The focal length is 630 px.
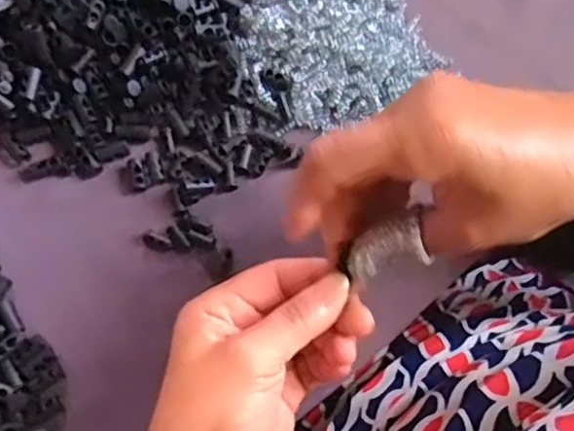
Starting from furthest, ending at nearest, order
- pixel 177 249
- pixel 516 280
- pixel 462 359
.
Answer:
1. pixel 516 280
2. pixel 177 249
3. pixel 462 359

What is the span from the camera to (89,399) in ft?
1.09

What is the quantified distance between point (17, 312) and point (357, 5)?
0.26 meters

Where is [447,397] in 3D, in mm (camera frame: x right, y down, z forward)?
(76, 87, 287)

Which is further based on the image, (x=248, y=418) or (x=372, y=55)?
(x=372, y=55)

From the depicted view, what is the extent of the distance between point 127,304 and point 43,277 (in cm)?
4.9

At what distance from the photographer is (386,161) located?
0.769 ft

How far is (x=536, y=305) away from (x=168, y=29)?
10.80 inches

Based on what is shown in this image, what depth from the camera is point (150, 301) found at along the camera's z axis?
35.1 centimetres

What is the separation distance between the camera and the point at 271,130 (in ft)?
1.23

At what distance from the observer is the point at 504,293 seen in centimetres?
40.3

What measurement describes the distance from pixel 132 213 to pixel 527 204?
8.68 inches

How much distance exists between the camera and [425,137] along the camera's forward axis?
0.23 metres

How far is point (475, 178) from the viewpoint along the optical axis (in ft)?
0.75

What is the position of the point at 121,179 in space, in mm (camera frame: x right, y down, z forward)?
(-94, -19, 373)

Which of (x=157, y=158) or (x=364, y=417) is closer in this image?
(x=364, y=417)

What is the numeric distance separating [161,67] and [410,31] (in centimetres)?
14.7

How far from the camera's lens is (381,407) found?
333mm

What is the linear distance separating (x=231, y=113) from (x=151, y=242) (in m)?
0.09

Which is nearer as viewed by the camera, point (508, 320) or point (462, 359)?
point (462, 359)

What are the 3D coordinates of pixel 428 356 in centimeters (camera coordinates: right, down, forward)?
(8.2, 8.1, 35.0)

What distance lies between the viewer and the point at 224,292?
0.29m

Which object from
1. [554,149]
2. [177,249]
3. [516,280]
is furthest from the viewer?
[516,280]
